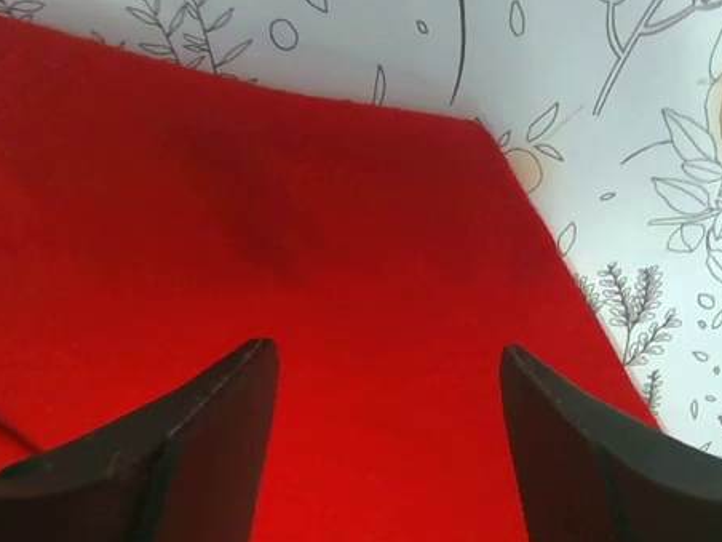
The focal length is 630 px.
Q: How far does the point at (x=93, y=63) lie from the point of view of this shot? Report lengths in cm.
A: 13.6cm.
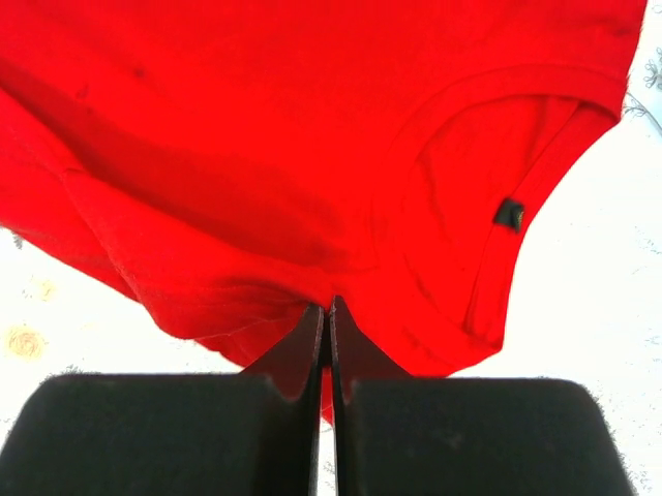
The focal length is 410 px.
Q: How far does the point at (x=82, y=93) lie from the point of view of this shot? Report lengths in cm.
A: 21.2cm.
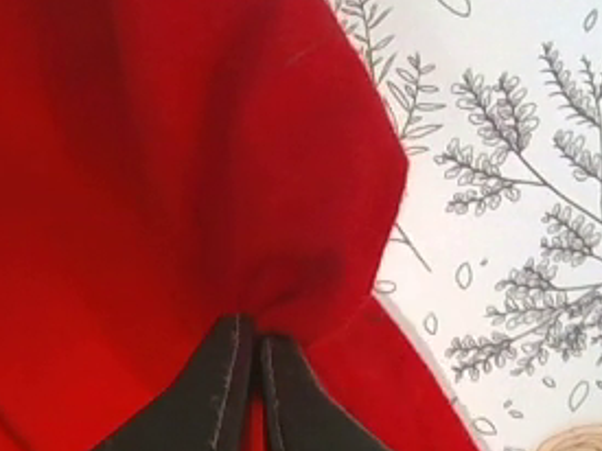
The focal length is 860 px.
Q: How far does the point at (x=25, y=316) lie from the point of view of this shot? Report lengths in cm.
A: 19.0cm.
